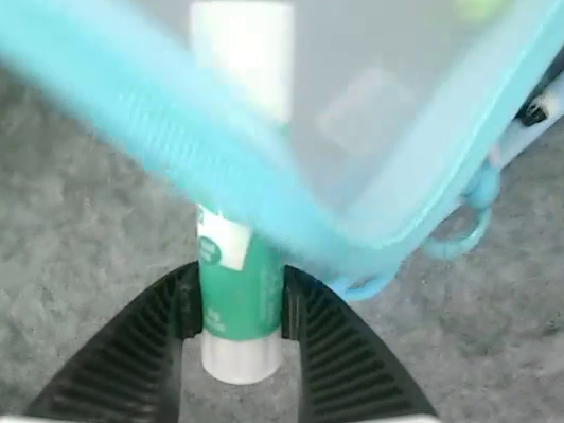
How far off is the glue stick near x=238, y=315 from point x=429, y=350 in m? Number only.
0.13
What distance is point x=390, y=346 from the camera at in m? Number only.
0.21
Could you figure out which of point x=176, y=327 and point x=429, y=350 is farther away?
point x=429, y=350
please estimate depth for the glue stick near x=238, y=315
Give it in m. Number only.
0.12
Which has the larger depth value, point x=27, y=189 or point x=454, y=367?
point x=454, y=367
